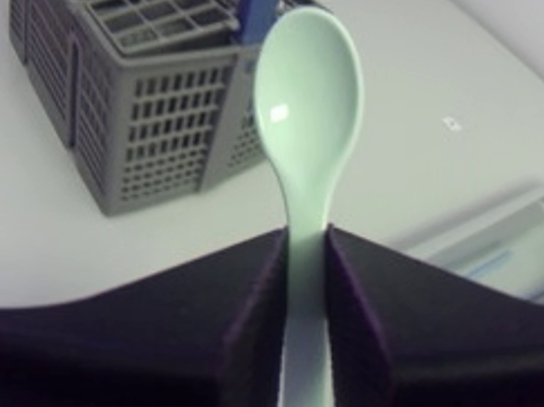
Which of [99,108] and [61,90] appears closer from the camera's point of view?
[99,108]

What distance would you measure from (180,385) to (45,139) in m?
0.32

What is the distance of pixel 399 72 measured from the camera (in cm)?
51.7

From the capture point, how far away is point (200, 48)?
9.49 inches

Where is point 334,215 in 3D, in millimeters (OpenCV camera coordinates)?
(44, 9, 356)

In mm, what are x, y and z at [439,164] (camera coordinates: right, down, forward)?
(147, -32, 429)

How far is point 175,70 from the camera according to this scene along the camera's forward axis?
0.781 ft

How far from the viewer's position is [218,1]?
25.7cm

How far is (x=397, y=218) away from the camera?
372mm

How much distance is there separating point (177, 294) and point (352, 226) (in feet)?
0.98

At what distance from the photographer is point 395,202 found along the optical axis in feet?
1.25

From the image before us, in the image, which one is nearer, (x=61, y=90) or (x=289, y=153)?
(x=289, y=153)

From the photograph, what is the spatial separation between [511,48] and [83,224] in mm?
651

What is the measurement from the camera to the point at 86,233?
289mm

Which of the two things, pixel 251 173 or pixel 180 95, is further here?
pixel 251 173

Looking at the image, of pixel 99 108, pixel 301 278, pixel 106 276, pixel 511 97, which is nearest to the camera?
pixel 301 278

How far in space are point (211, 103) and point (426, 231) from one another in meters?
0.19

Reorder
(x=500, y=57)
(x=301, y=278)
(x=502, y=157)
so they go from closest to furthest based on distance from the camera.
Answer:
(x=301, y=278) → (x=502, y=157) → (x=500, y=57)

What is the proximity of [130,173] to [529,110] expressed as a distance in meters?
0.48

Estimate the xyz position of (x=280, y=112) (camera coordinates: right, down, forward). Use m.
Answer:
(0.002, -0.020, 0.110)

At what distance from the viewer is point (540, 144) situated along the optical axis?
1.664ft

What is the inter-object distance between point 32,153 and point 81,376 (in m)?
0.31

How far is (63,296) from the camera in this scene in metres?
0.26
